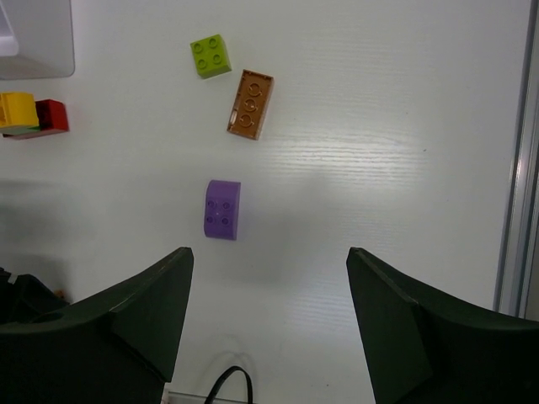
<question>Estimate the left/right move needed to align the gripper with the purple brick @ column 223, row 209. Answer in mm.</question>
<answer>Left: 48mm.</answer>
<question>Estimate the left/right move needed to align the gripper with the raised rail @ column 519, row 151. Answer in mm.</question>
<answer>Right: 240mm.</answer>
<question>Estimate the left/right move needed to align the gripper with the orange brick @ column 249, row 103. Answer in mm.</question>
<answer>Left: 21mm.</answer>
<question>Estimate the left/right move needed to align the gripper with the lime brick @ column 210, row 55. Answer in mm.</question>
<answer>Left: 58mm.</answer>
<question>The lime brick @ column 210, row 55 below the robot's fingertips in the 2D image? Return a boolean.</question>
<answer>False.</answer>
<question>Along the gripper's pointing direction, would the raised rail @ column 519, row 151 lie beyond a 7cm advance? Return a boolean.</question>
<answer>True</answer>
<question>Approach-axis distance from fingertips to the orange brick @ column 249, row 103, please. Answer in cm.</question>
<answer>21.7cm.</answer>
